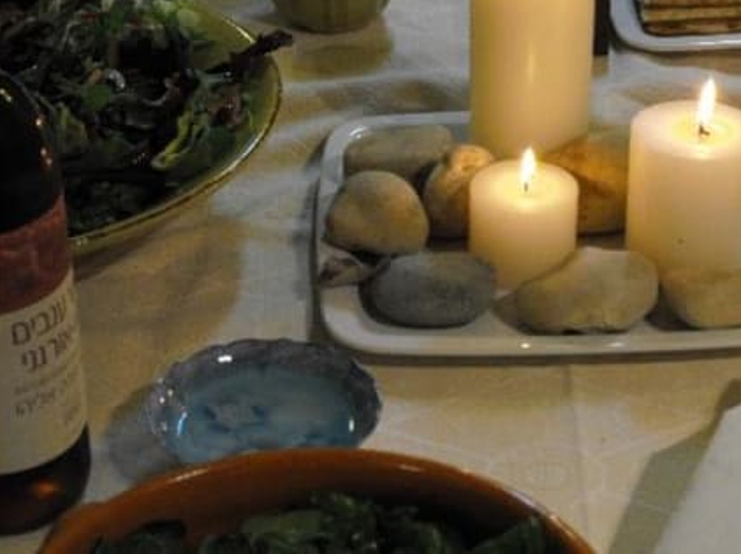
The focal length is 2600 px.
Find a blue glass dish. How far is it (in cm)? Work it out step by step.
Pixel: (261, 400)
Edge pixels: (145, 408), (377, 391)
Apparent size = sqrt((377 - 145)^2 + (408 - 391)^2) = 233 px
Real size: about 11.2 cm
Depth = focal length * real size / apparent size = 2600 * 11.2 / 233 = 125.0 cm
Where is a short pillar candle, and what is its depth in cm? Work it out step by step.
Pixel: (694, 183)
Edge pixels: (690, 266), (708, 83)
Apparent size = sqrt((708 - 690)^2 + (266 - 83)^2) = 184 px
Real size: about 9.5 cm
Depth = focal length * real size / apparent size = 2600 * 9.5 / 184 = 134.2 cm
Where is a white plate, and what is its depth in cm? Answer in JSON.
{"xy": [500, 317], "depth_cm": 133.0}
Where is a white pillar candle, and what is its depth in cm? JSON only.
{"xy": [530, 32], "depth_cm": 140.7}
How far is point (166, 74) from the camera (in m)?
1.438
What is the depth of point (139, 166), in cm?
135.1
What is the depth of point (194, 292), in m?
1.365
